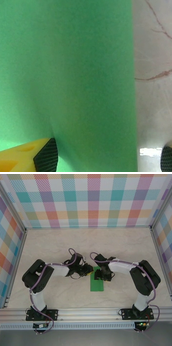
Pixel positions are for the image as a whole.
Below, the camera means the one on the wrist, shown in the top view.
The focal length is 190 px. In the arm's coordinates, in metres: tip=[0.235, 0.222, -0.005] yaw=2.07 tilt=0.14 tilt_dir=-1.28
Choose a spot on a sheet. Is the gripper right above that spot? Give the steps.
Sheet: pixel (39, 44)
Going straight down, the gripper lands at: (113, 147)
Error right in the image ≈ -0.027 m
Error up in the image ≈ 0.051 m
Image right, in the arm's axes = (cos(yaw), sin(yaw)) = (cos(2.07), sin(2.07)) = (-0.479, 0.878)
Image up, in the arm's axes = (-sin(yaw), cos(yaw)) = (-0.878, -0.479)
Move = error right × image right + error up × image up = -0.027 × (-0.479, 0.878) + 0.051 × (-0.878, -0.479) = (-0.032, -0.048) m
Goal = tip + move = (0.235, 0.222) + (-0.032, -0.048) = (0.203, 0.174) m
Distance to move = √((-0.032)² + (-0.048)²) = 0.058 m
Lined up (within 0.02 m)? 0.058 ≥ 0.02, so no
